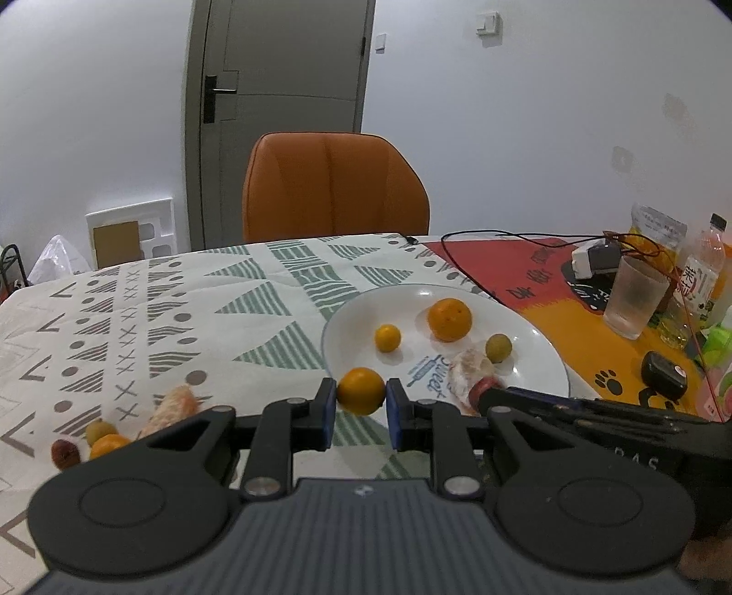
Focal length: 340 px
Along the viewing direction, how far away is the small yellow-orange fruit @ x=388, y=338? Report lengths in millimetres. Roughly is fine. Number only.
=> 292
Along the viewing direction, how far away is the green fruit @ x=497, y=347? Report lengths in millimetres. Roughly is fine. Number only.
=> 292
Along the viewing direction, how far away is the spot at pixel x=484, y=184? Report lengths in millimetres. Roughly is fine. Number only.
=> 1005
Along the viewing direction, how far away is the charger @ x=595, y=261? Report lengths in millimetres. Roughly is fine. Number only.
=> 511
Along the viewing direction, how far away is the orange chair @ x=334, y=188? Report lengths in millimetres. Roughly is fine. Number only.
=> 781
Along the viewing direction, how far away is the peeled pinkish segment @ x=467, y=371? Report lengths in millimetres. Roughly is fine. Number only.
=> 258
How far does the camera sit from the white plate @ x=540, y=348? Report lengths in millimetres. Roughly is fine. Number only.
=> 281
